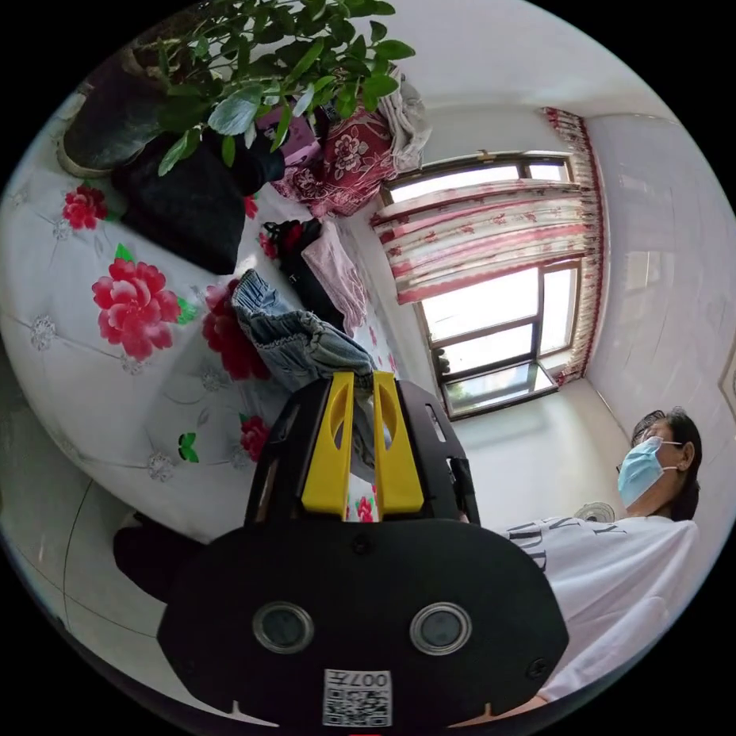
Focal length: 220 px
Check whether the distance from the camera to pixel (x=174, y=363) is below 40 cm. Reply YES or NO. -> YES
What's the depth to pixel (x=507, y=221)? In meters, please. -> Around 1.306 m
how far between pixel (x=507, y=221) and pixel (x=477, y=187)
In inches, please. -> Around 14.2 in
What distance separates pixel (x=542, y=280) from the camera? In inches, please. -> Around 74.3 in
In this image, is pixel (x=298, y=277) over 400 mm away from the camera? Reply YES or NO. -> YES
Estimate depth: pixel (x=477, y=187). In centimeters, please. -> Around 119.0 cm
